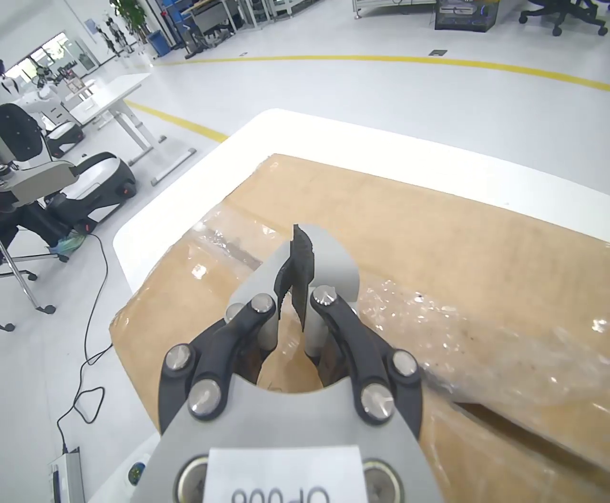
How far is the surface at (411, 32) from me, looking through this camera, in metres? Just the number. 2.051
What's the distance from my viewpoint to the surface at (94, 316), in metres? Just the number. 1.293
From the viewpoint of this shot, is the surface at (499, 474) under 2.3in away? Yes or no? No.
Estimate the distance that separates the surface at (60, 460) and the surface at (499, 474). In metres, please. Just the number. 1.562
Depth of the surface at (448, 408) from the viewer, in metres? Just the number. 0.099
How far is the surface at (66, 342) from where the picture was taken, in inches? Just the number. 49.5
